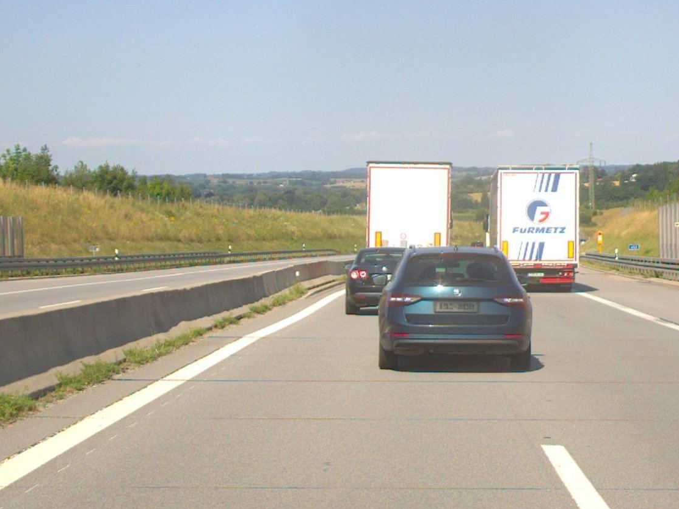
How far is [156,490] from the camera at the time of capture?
1267 cm

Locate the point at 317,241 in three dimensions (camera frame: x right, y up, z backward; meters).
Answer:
(-0.64, 0.37, -61.38)

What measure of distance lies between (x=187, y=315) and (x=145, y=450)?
53.7 feet

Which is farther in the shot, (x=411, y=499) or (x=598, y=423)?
(x=598, y=423)

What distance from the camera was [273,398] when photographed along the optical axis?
2006cm

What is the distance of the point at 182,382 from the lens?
21852 millimetres

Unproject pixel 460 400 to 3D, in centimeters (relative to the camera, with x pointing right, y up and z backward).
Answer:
(115, -137, -1986)

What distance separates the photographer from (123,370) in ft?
74.7

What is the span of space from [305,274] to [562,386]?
35.6 m

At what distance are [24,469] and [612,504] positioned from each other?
13.3 ft

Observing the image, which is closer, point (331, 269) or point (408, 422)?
point (408, 422)

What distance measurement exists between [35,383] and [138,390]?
158 centimetres

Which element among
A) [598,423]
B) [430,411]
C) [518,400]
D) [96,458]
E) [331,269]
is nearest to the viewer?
[96,458]

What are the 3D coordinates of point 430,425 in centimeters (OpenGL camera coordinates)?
(75, -139, -1711)

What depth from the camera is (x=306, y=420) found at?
1752 cm

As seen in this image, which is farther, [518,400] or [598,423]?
[518,400]

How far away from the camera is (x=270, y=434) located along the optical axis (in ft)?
53.7

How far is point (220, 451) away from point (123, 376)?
748cm

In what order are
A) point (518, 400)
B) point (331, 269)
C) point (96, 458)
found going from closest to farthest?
point (96, 458), point (518, 400), point (331, 269)

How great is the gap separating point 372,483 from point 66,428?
4484mm

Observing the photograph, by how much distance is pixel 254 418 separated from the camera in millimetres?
17644

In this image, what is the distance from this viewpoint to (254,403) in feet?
63.0

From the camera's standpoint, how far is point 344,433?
1638cm
